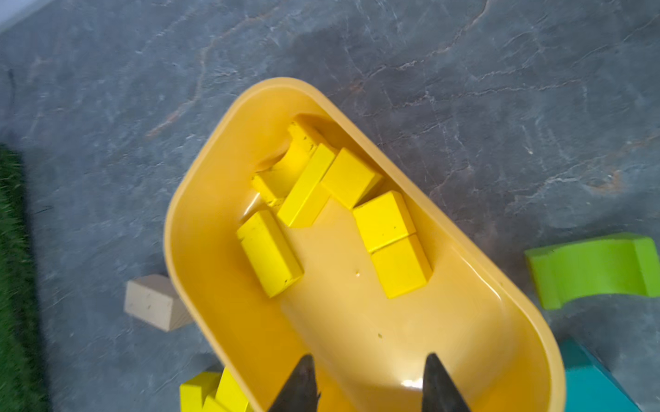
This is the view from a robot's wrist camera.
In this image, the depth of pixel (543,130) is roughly 7 inches.
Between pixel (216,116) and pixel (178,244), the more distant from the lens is pixel (216,116).
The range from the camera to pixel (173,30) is 13 inches.
